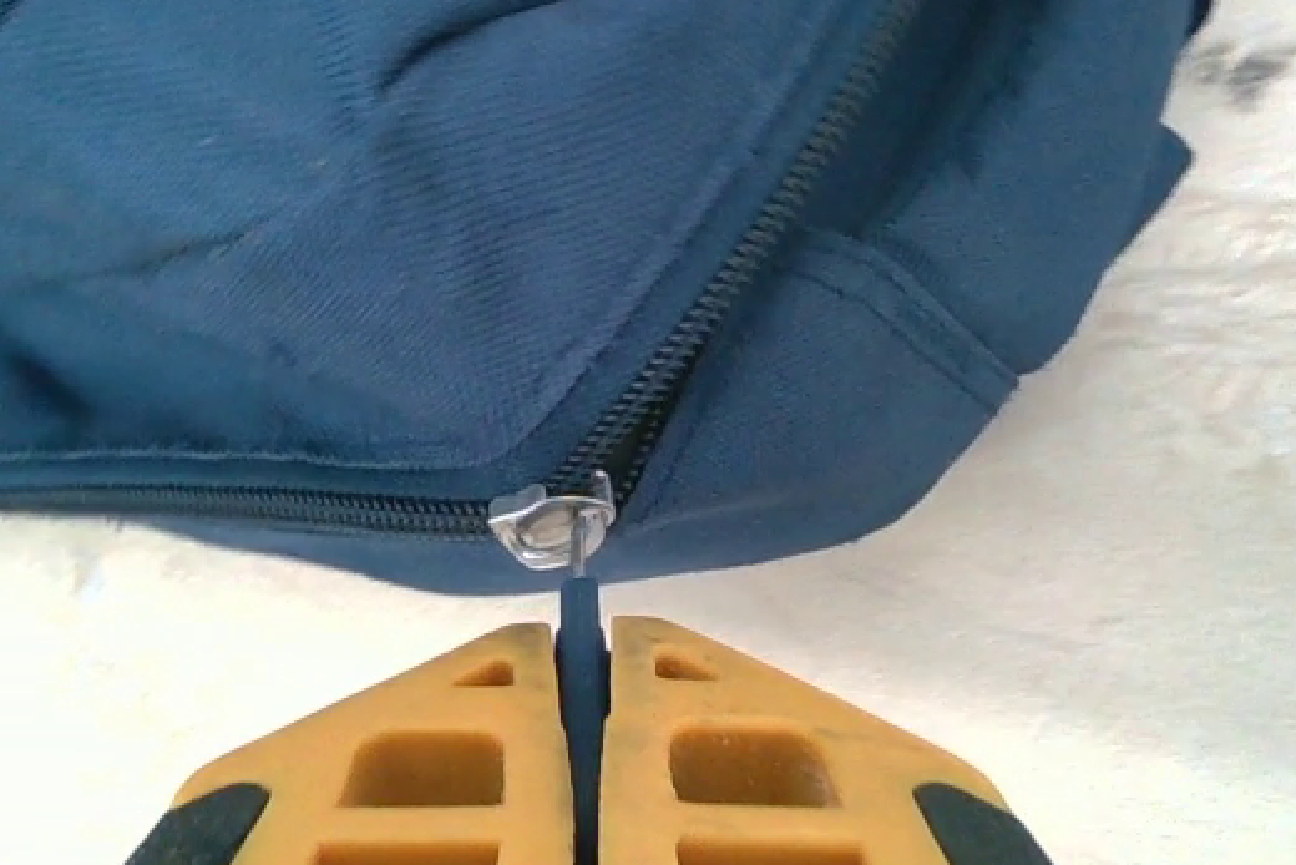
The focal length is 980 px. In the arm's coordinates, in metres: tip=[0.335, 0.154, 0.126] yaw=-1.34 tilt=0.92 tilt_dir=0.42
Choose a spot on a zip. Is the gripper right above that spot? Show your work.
Zip: at (619, 447)
Where the gripper would land: (734, 720)
Offset right in the image ≈ 0.001 m
Offset up in the image ≈ 0.023 m
Image right, in the arm's axes = (cos(yaw), sin(yaw)) = (cos(-1.34), sin(-1.34)) = (0.229, -0.973)
Image up, in the arm's axes = (-sin(yaw), cos(yaw)) = (0.973, 0.229)
Move = offset right × image right + offset up × image up = 0.001 × (0.229, -0.973) + 0.023 × (0.973, 0.229) = (0.023, 0.004) m
Target = tip + move = (0.335, 0.154) + (0.023, 0.004) = (0.358, 0.158) m
Length of the move = √(0.023² + 0.004²) = 0.023 m
Lined up (within 0.02 m)? 0.023 ≥ 0.02, so no
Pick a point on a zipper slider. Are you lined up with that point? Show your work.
Zipper slider: at (547, 529)
Where the gripper would land: (734, 720)
Offset right in the image ≈ -0.006 m
Offset up in the image ≈ 0.014 m
Image right, in the arm's axes = (cos(yaw), sin(yaw)) = (cos(-1.34), sin(-1.34)) = (0.229, -0.973)
Image up, in the arm's axes = (-sin(yaw), cos(yaw)) = (0.973, 0.229)
Move = offset right × image right + offset up × image up = -0.006 × (0.229, -0.973) + 0.014 × (0.973, 0.229) = (0.012, 0.009) m
Target = tip + move = (0.335, 0.154) + (0.012, 0.009) = (0.347, 0.163) m
Length of the move = √(0.012² + 0.009²) = 0.015 m
Lined up (within 0.02 m)? 0.015 < 0.02, so yes
